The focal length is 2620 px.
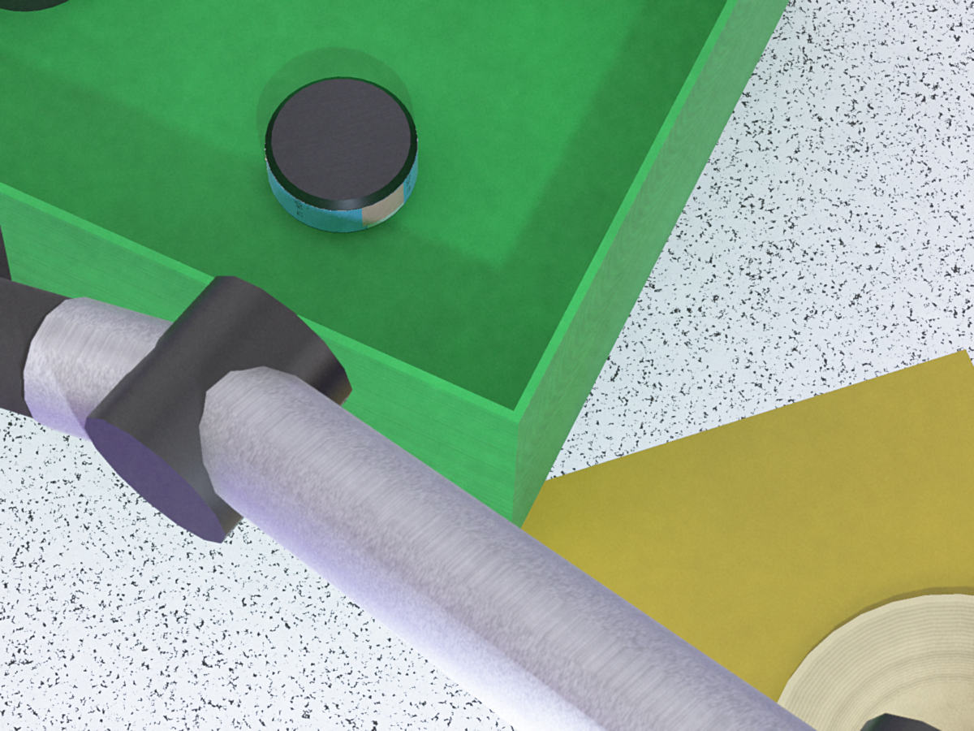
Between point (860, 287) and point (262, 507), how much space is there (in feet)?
2.12

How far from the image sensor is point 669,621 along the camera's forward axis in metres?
1.38

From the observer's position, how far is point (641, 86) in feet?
4.95

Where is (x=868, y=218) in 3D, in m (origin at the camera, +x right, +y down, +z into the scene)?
(0.215, -0.083, 1.480)

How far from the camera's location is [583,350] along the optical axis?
4.397 feet

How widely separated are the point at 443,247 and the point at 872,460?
26.5 cm

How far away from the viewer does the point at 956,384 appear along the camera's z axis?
4.716 feet

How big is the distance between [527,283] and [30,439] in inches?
11.21

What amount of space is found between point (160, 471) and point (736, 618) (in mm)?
522

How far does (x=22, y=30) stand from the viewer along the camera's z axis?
151.9cm

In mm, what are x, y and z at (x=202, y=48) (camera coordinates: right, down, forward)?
(-164, -183, 1516)

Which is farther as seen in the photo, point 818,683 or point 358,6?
point 358,6

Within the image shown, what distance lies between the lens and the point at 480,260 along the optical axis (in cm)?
146.1

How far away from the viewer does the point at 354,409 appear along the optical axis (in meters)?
1.32

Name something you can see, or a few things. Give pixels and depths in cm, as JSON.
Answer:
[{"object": "can", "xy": [342, 154], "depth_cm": 144.8}]

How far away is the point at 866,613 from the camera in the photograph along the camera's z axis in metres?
1.36

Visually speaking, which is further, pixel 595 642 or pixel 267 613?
pixel 267 613

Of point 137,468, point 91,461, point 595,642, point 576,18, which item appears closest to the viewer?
point 595,642
